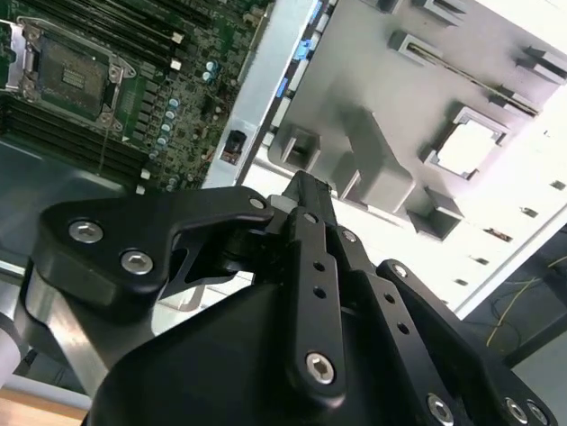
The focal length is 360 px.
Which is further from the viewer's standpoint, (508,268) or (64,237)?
(508,268)

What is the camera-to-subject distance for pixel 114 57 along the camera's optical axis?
30.7 cm

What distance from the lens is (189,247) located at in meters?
0.095

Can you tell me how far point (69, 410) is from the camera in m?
1.080

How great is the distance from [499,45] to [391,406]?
34.5cm

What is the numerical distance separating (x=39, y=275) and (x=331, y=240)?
0.273 ft

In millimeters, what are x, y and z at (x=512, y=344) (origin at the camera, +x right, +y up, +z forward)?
(1140, -654, 1757)

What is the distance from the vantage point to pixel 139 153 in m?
0.360

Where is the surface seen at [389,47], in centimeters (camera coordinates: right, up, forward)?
(9.4, 14.6, 31.2)

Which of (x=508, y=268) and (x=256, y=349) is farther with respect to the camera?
(x=508, y=268)

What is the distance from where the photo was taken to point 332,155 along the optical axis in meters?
0.368

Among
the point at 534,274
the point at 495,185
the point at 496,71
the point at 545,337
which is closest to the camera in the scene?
the point at 496,71

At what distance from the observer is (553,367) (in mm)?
1663

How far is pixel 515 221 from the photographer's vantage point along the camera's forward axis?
41.0cm

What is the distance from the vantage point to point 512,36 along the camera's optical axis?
0.304 metres

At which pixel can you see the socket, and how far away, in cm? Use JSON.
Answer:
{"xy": [73, 77], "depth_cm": 32.0}

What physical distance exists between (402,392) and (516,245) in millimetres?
442

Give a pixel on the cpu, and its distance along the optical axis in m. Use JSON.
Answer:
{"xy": [466, 148], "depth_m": 0.342}
